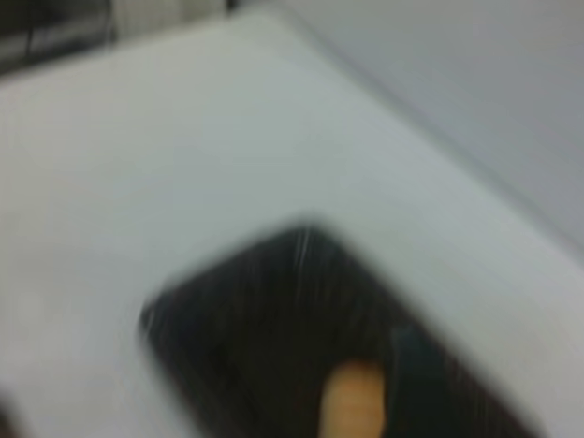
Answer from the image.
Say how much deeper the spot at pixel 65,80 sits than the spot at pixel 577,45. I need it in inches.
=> 8.3 in.
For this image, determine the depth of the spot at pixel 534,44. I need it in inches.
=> 21.7 in.
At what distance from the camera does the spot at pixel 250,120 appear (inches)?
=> 28.0 in.
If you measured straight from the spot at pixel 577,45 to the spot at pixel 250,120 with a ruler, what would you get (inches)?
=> 14.4 in.
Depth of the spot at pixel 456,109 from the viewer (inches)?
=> 26.2 in.
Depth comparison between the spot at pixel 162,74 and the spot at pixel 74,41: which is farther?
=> The spot at pixel 74,41.
